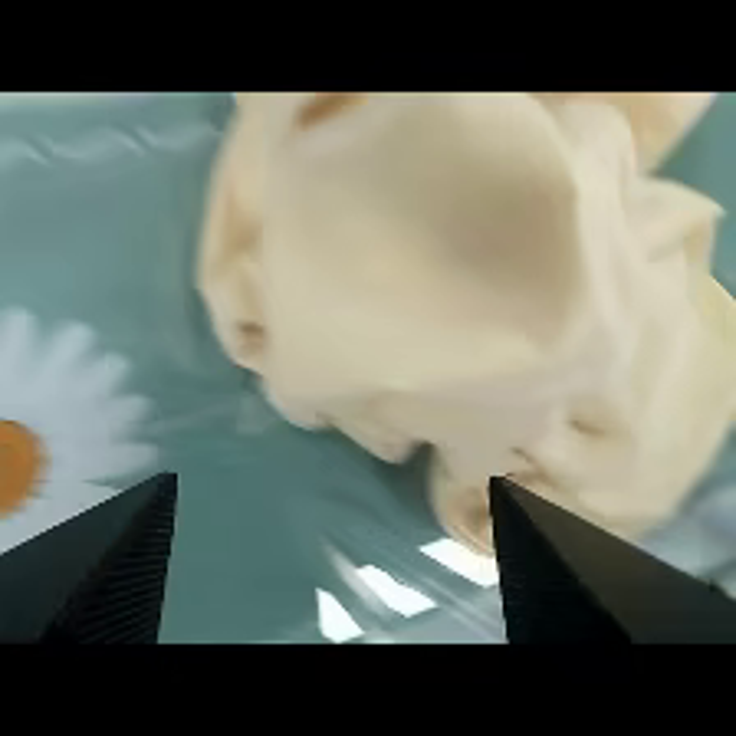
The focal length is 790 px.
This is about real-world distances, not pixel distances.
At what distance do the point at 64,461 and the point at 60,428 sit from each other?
13mm

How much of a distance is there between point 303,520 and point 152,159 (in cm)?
16.3

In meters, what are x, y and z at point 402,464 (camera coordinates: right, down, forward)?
(0.028, 0.039, 0.368)

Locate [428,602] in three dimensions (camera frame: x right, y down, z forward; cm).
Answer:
(4.1, 10.8, 38.2)

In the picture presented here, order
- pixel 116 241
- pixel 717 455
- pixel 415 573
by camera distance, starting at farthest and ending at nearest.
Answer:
1. pixel 717 455
2. pixel 415 573
3. pixel 116 241

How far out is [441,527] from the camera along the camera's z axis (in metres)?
0.38

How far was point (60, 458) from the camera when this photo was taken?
296 millimetres

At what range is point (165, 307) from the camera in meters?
0.31

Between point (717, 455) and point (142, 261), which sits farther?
point (717, 455)

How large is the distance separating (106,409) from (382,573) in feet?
0.49

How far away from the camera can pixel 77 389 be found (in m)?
0.30

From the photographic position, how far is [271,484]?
33.8 centimetres

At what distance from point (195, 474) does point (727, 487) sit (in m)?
0.33

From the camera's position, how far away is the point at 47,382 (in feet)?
0.96

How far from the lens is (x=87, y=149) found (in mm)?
295

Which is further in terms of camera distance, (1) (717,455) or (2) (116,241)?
(1) (717,455)

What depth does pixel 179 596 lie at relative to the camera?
32.3cm

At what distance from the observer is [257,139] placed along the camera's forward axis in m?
0.31

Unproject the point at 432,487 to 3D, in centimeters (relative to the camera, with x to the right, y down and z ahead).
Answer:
(4.2, 5.1, 37.6)

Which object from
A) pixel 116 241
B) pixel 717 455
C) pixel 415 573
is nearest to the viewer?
pixel 116 241

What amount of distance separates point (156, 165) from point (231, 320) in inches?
2.61

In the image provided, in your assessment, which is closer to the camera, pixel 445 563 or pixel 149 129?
pixel 149 129

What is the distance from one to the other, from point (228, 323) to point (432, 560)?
154 mm
